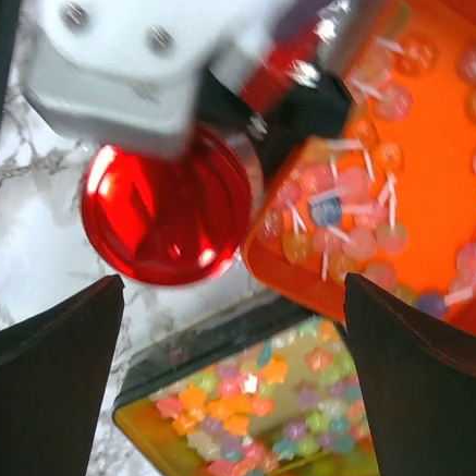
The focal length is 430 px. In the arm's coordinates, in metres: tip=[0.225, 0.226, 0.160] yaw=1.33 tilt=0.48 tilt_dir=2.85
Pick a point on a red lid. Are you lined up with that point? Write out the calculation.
Red lid: at (167, 222)
Going straight down, the gripper lands at: (231, 268)
Offset right in the image ≈ -0.023 m
Offset up in the image ≈ 0.018 m
Image right, in the arm's axes = (cos(yaw), sin(yaw)) = (cos(1.33), sin(1.33)) = (0.238, 0.971)
Image up, in the arm's axes = (-sin(yaw), cos(yaw)) = (-0.971, 0.238)
Move = offset right × image right + offset up × image up = -0.023 × (0.238, 0.971) + 0.018 × (-0.971, 0.238) = (-0.023, -0.018) m
New position = tip + move = (0.225, 0.226) + (-0.023, -0.018) = (0.202, 0.208) m
Distance to move = √((-0.023)² + (-0.018)²) = 0.029 m
Lined up (within 0.02 m)? 0.029 ≥ 0.02, so no
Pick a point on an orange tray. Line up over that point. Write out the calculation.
Orange tray: at (443, 206)
Going straight down, the gripper lands at: (231, 268)
Offset right in the image ≈ 0.141 m
Offset up in the image ≈ -0.023 m (measured parallel to the ground, though from here the point appears above the landing spot)
Image right, in the arm's axes = (cos(yaw), sin(yaw)) = (cos(1.33), sin(1.33)) = (0.238, 0.971)
Image up, in the arm's axes = (-sin(yaw), cos(yaw)) = (-0.971, 0.238)
Move = offset right × image right + offset up × image up = 0.141 × (0.238, 0.971) + (-0.023) × (-0.971, 0.238) = (0.056, 0.131) m
New position = tip + move = (0.225, 0.226) + (0.056, 0.131) = (0.281, 0.357) m
Distance to move = √(0.056² + 0.131²) = 0.142 m
Lined up already (within 0.02 m)? 0.142 ≥ 0.02, so no
